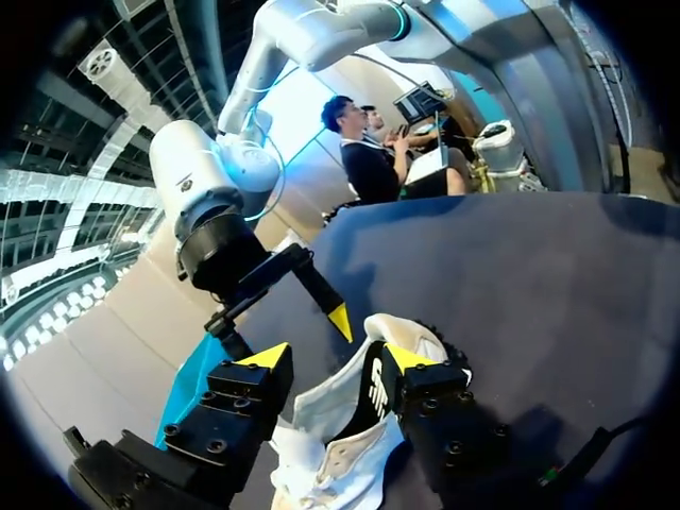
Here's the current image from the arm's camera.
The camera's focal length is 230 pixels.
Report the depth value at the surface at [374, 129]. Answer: The camera is 172.0 centimetres from the surface at [374, 129].
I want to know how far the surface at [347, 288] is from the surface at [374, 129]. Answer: About 175.0 centimetres, straight-line.
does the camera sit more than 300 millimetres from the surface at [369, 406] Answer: no
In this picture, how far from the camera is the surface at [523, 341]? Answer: 15.9 centimetres from the camera.
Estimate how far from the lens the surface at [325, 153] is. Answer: About 191.9 centimetres.
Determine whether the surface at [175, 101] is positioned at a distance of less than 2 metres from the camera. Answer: no
